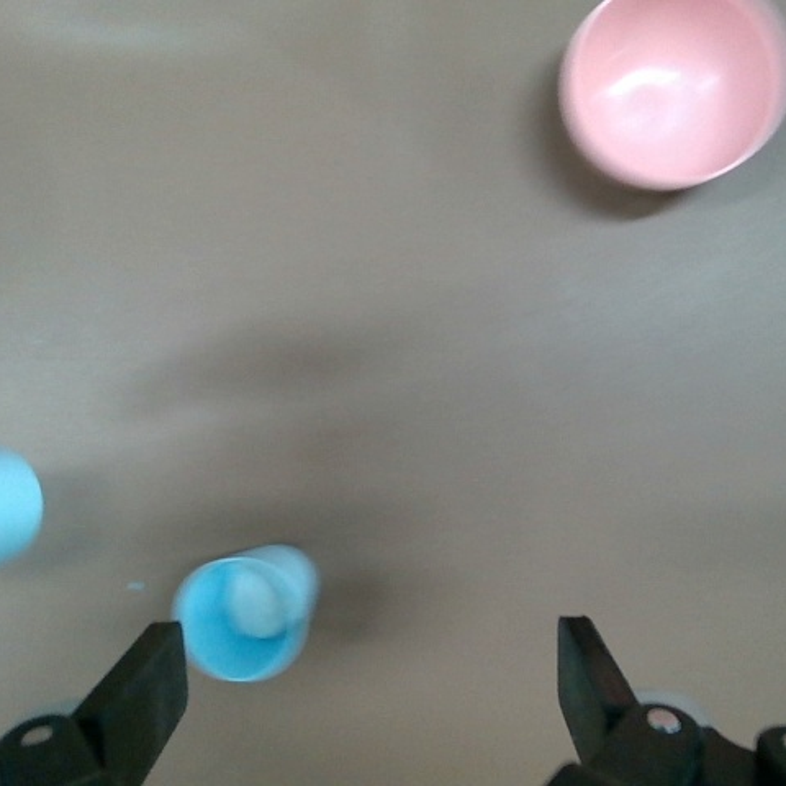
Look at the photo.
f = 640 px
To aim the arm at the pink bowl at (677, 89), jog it 192 millimeters right and 237 millimeters up.
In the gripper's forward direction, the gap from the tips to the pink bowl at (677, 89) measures 295 millimeters.
